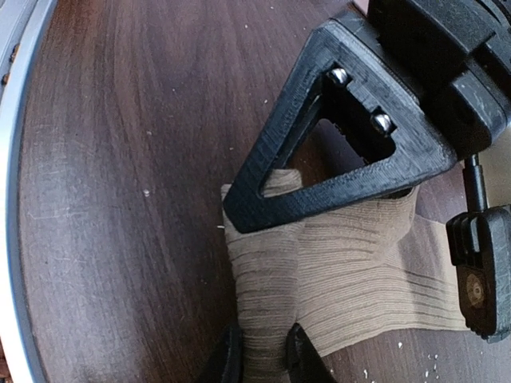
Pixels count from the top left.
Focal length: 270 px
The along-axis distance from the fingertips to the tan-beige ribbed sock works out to 3.7cm.
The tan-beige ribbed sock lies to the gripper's right.
